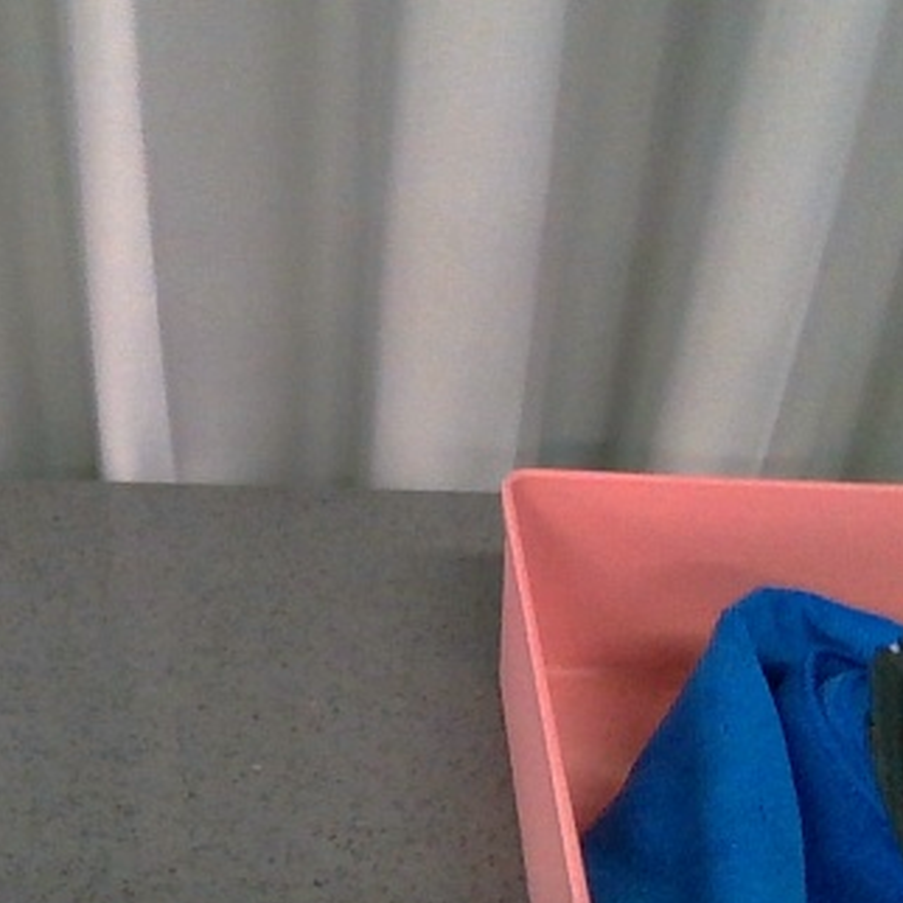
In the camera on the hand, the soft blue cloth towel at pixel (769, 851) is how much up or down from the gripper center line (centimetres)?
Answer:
Down 20.7 centimeters.
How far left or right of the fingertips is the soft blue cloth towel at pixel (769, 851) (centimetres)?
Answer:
Right 13.3 centimeters.
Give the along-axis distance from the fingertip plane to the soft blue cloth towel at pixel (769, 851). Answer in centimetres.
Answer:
14.5 centimeters.
